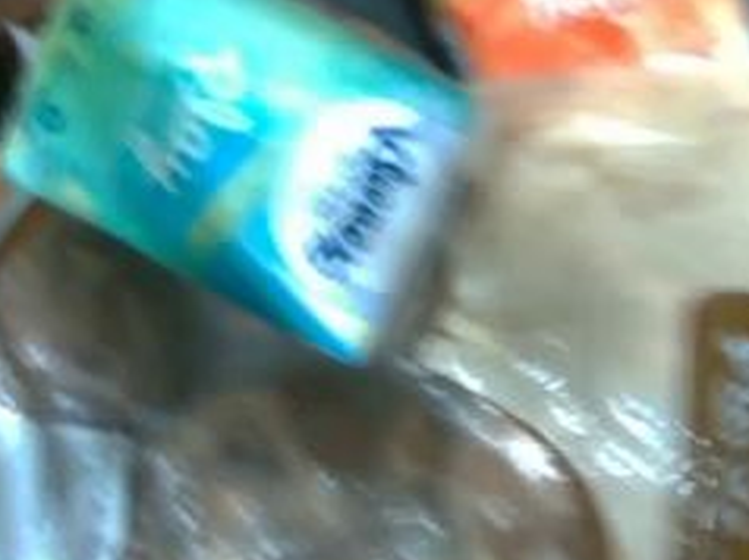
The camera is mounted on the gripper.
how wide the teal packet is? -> 50 mm wide.
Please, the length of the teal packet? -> It comes to about 74 mm.
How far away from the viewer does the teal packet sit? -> Around 167 mm.
